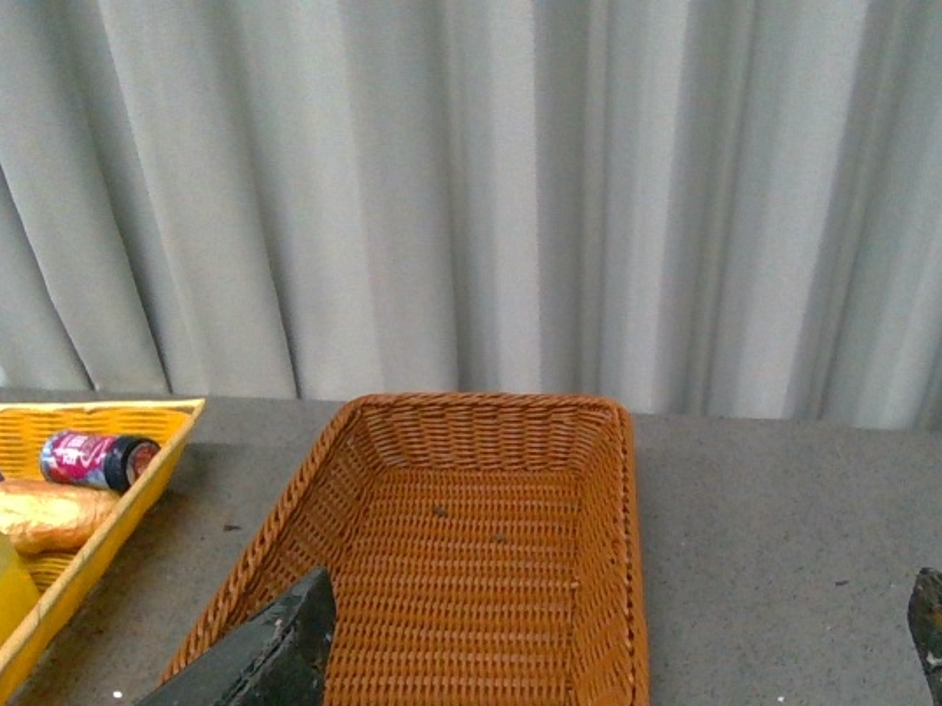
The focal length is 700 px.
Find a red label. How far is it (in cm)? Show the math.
Pixel: (97, 461)
Opposite edges: (39, 458), (145, 465)
Span in the image = sqrt((145 - 39)^2 + (465 - 458)^2) = 106 px
Actual span: about 8.7 cm
Distance = focal length * actual span / span in the image = 700 * 8.7 / 106 = 57.5 cm
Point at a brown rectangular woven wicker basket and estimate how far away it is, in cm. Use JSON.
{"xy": [461, 578], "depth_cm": 48.7}
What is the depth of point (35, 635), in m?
0.409
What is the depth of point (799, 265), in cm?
64.1
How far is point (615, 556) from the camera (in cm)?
44.1
